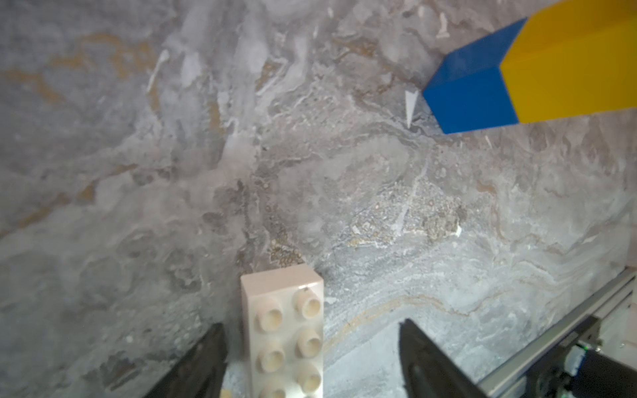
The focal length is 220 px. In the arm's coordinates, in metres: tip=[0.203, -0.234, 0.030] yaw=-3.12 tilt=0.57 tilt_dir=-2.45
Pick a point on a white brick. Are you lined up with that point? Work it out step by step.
White brick: pixel (284, 330)
Spot straight below the gripper: (312, 329)
Gap right in the picture ~ -0.012 m
Gap up in the picture ~ 0.001 m
Picture right, in the arm's axes = (cos(yaw), sin(yaw)) = (cos(-3.12), sin(-3.12)) = (-1.000, -0.022)
Picture up, in the arm's axes = (-sin(yaw), cos(yaw)) = (0.022, -1.000)
Move = gap right * picture right + gap up * picture up = -0.012 * (-1.000, -0.022) + 0.001 * (0.022, -1.000) = (0.012, -0.001) m
Goal = tip + move = (0.203, -0.234) + (0.012, -0.001) = (0.215, -0.235) m
Length of the move = sqrt(0.012**2 + (-0.001)**2) = 0.012 m
Lined up (within 0.02 m)? 0.012 < 0.02, so yes
